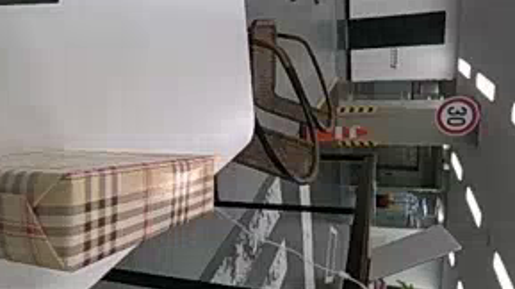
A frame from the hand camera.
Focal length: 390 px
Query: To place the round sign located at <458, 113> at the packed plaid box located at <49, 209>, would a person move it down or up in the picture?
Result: Down.
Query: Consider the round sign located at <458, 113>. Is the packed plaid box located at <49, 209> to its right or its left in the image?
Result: Left.
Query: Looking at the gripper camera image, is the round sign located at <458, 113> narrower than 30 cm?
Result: Nope.
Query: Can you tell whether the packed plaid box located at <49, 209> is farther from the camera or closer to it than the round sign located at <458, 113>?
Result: Closer.
